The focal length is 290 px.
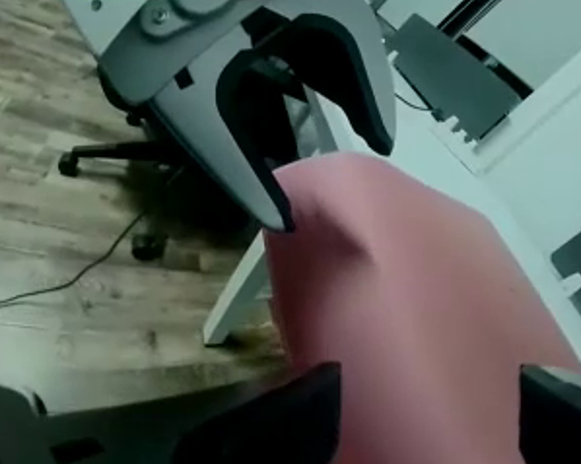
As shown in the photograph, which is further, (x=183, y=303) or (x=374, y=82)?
(x=183, y=303)

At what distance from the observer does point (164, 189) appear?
46.54 inches

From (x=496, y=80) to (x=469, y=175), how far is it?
410 millimetres

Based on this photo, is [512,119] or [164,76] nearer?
[164,76]

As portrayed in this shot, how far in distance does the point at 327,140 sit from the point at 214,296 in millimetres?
764

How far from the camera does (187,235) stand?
44.43 inches

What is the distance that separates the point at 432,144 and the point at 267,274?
1.600 feet

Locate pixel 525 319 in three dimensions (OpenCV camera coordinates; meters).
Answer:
(0.277, 0.117, 0.275)

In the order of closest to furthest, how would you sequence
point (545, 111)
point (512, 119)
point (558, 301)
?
1. point (558, 301)
2. point (545, 111)
3. point (512, 119)

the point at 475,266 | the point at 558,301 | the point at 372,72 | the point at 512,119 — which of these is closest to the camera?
the point at 372,72

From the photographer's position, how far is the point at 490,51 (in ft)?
3.282

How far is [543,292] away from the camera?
0.428 meters

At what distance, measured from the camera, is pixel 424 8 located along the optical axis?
1.359 m

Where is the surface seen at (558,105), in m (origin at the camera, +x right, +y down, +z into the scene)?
(0.787, -0.412, 0.599)

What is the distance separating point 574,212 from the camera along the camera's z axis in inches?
21.98

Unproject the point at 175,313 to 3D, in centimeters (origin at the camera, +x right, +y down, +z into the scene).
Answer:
(-35.4, 24.0, 94.0)

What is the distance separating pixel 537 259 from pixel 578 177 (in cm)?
31.3

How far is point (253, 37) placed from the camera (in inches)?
4.80

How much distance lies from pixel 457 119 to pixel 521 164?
27.6 centimetres

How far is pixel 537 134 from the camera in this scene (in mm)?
666

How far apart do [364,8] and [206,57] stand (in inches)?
2.99

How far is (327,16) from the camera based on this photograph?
117 mm

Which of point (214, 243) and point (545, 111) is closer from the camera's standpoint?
point (545, 111)
